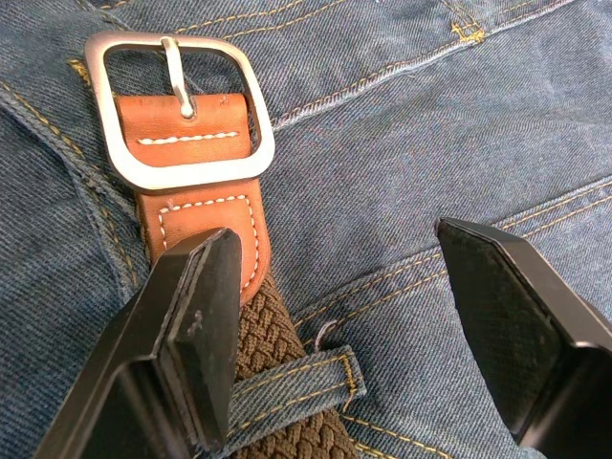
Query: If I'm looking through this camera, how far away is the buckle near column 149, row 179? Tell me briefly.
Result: The camera is separated from the buckle near column 149, row 179 by 9.2 centimetres.
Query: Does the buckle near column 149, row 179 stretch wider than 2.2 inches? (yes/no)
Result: no
